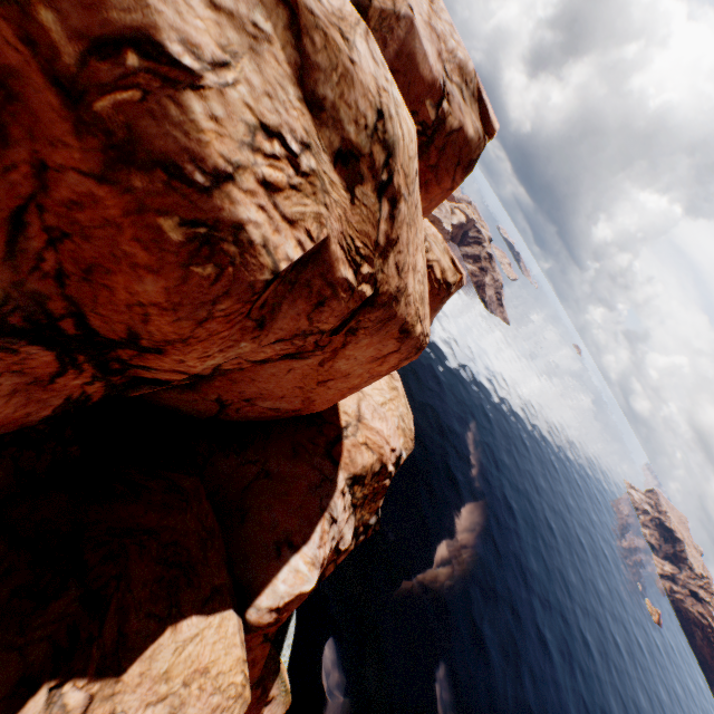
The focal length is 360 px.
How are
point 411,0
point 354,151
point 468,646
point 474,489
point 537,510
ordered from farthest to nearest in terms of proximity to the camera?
point 537,510, point 474,489, point 468,646, point 411,0, point 354,151

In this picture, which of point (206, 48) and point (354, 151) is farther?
point (354, 151)

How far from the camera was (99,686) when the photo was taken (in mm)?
7980

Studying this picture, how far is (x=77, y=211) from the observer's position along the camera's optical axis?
4785 mm

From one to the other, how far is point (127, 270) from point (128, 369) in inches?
132

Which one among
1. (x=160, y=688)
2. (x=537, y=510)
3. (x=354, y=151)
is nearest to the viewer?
(x=354, y=151)

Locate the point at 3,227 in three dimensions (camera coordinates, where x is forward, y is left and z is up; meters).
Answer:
(4.80, 4.75, 1.75)

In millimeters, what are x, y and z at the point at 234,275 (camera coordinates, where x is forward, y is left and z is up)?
(5805, 1986, 1333)

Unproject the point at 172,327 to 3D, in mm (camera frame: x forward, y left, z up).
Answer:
(6000, 3103, 497)

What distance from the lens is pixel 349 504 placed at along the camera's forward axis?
18.8 m

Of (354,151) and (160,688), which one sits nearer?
(354,151)

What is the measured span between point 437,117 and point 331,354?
1040cm

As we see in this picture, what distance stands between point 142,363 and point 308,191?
15.7 ft

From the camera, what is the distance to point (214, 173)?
5309mm

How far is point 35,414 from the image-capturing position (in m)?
7.03

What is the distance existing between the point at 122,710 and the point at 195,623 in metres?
2.40

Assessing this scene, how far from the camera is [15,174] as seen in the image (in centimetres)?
457

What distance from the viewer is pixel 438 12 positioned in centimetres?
1411

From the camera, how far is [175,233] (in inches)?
203

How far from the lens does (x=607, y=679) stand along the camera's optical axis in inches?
2611

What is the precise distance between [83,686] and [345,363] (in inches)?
412

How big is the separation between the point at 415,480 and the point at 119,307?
48.4 metres
